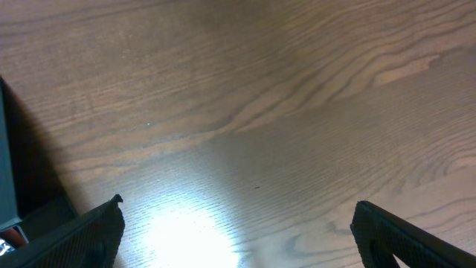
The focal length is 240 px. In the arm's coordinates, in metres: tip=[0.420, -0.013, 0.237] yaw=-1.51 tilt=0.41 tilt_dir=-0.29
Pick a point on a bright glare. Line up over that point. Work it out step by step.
Bright glare: pixel (186, 234)
Where the gripper would land: (210, 150)
Gap right in the image: about -0.036 m
Gap up in the image: about -0.123 m
Image right, in the arm's axes = (cos(yaw), sin(yaw)) = (cos(-1.51), sin(-1.51)) = (0.061, -0.998)
Image up, in the arm's axes = (-sin(yaw), cos(yaw)) = (0.998, 0.061)
Move = gap right * image right + gap up * image up = -0.036 * (0.061, -0.998) + (-0.123) * (0.998, 0.061) = (-0.125, 0.028) m
New position = tip + move = (0.420, -0.013) + (-0.125, 0.028) = (0.295, 0.015) m
Distance to move = sqrt((-0.125)^2 + 0.028^2) = 0.128 m
Lined up to begin with (within 0.02 m)? 0.128 >= 0.02, so no
